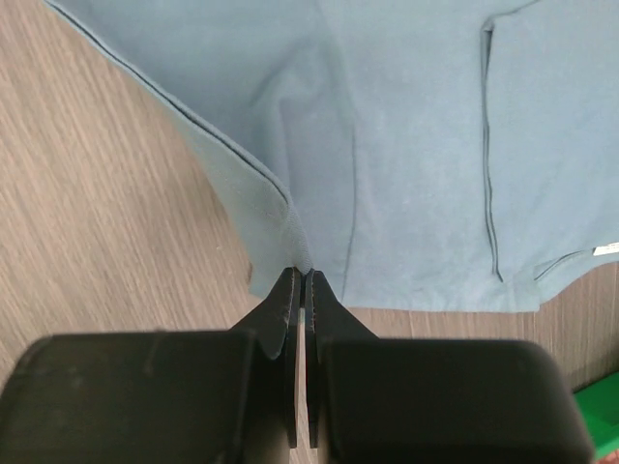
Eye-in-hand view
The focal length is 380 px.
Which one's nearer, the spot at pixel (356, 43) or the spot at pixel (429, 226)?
spot at pixel (356, 43)
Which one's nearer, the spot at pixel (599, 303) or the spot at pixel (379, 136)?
spot at pixel (379, 136)
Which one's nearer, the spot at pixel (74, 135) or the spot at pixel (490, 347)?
spot at pixel (490, 347)
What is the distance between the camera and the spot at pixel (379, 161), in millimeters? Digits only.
251
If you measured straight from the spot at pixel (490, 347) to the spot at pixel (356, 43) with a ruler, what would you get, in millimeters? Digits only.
227
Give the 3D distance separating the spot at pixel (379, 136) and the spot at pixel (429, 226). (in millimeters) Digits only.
78
